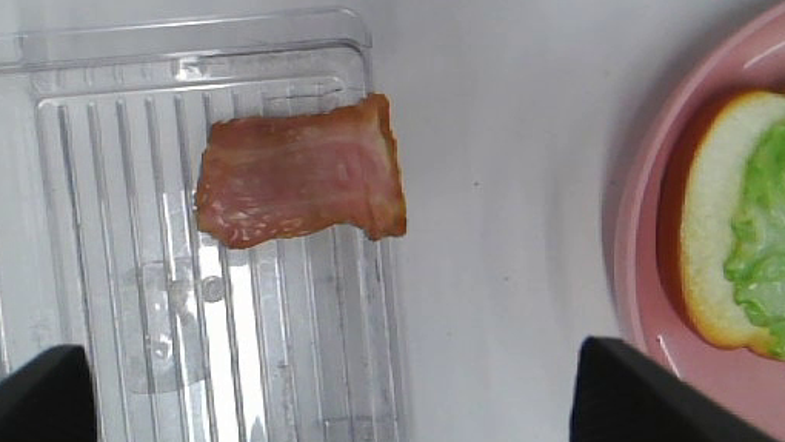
**To widen the gap between the lettuce at pixel 774,267 and the bacon strip at pixel 282,176, which way in the picture should the lettuce at pixel 774,267 be slid, left or right?
A) left B) right**
B

**Which way should the gripper drift, left or right, to bump into the pink plate at pixel 778,51?
A) right B) left**
A

**Someone named the side of the bacon strip at pixel 282,176 that the lettuce at pixel 774,267 is on and got it right. Which side did they name, right or left?
A) right B) left**
A

**If this photo were turned upside down, which would then appear higher in it: the lettuce at pixel 774,267 or the bacon strip at pixel 282,176?
A) the lettuce B) the bacon strip**
A

**Rotating the picture 90 degrees counterclockwise, which would sit farther right, the lettuce at pixel 774,267 or the bacon strip at pixel 282,176?
A) the bacon strip B) the lettuce**
B

**After spinning the image a half circle, would the pink plate at pixel 778,51 lie left or right of centre?
A) left B) right**
A

